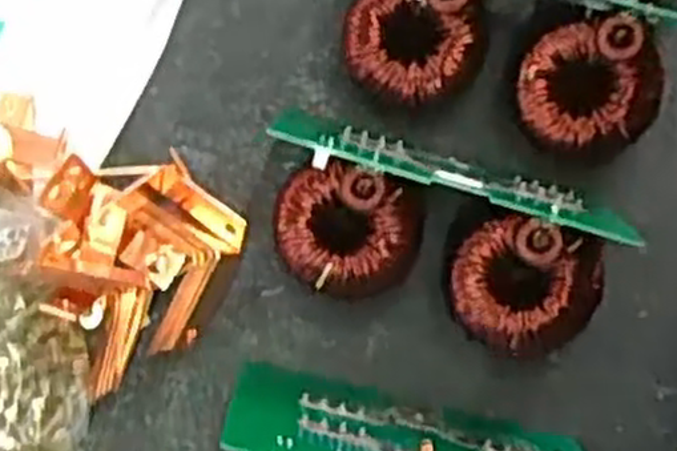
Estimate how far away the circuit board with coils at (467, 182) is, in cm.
46.5
